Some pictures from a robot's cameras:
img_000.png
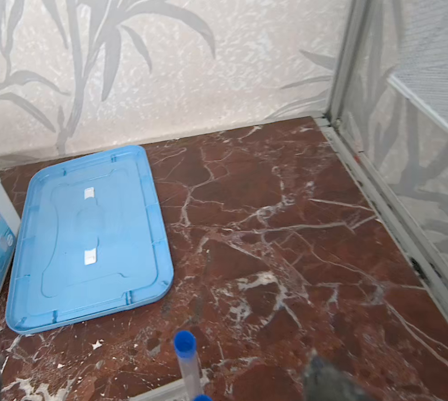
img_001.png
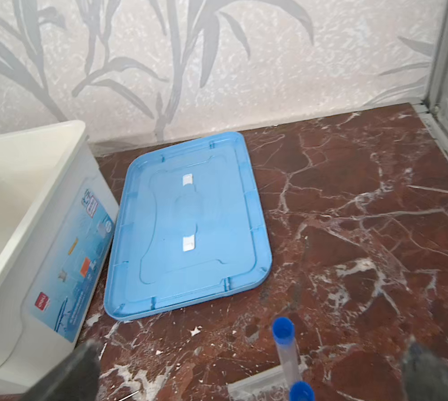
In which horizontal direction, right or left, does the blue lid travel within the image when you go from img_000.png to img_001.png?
right
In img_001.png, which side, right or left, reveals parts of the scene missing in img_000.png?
left
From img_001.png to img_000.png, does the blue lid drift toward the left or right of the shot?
left
